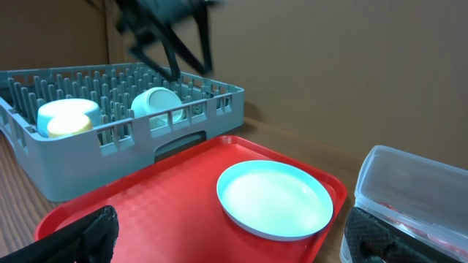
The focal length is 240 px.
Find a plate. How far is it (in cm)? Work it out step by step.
Location: (275, 200)
Opposite edges: (217, 186), (331, 215)
Size in the image = sqrt((331 - 217)**2 + (215 - 186)**2) = 118 px
Physical size ~ 17.9 cm
Depth = focal length * physical size / size in the image = 240 * 17.9 / 118 = 36.4 cm
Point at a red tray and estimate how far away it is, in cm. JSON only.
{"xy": [178, 229], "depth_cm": 32.2}
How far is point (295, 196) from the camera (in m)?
0.402
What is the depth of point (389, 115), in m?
0.517
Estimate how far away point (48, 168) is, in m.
0.329
